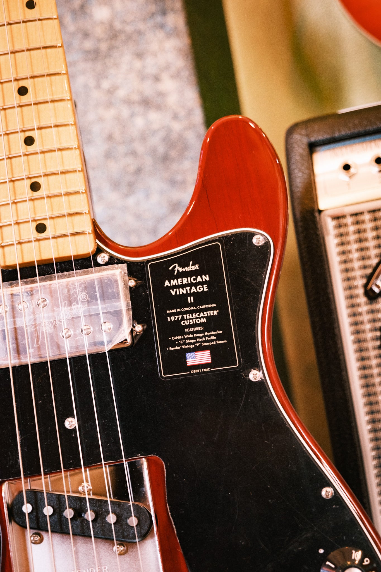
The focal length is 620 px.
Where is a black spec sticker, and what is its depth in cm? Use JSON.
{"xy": [193, 313], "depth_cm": 32.6}
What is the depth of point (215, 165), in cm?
33.4
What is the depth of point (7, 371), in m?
0.325
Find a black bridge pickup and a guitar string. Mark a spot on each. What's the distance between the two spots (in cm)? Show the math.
Black bridge pickup: at (83, 516), depth ≈ 30.9 cm
Guitar string: at (91, 389), depth ≈ 32.1 cm
Gap across the image ≈ 6.1 cm
Depth gap = 32.1 - 30.9 = 1.2 cm
Distance = √(gap across the image² + depth gap²) = √(6.1² + 1.2²) = 6.2 cm
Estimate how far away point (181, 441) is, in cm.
31.5
